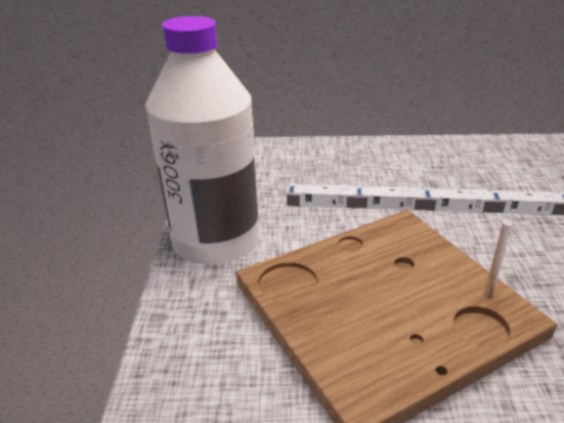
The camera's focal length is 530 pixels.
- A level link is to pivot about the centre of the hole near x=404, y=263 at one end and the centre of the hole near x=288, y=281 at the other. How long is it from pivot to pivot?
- 8 cm
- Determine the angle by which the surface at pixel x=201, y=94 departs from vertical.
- 33 degrees
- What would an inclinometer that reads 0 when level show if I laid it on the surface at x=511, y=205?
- 88 degrees
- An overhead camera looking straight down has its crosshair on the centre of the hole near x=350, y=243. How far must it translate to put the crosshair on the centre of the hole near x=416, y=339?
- 9 cm
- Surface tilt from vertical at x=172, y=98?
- 33 degrees
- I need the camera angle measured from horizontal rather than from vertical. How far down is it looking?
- 34 degrees
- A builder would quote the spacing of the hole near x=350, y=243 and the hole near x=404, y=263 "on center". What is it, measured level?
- 4 cm
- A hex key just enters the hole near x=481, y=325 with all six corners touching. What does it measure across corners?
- 3 cm
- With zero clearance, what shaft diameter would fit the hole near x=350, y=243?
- 2 cm
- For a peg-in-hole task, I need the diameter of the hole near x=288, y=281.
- 4 cm
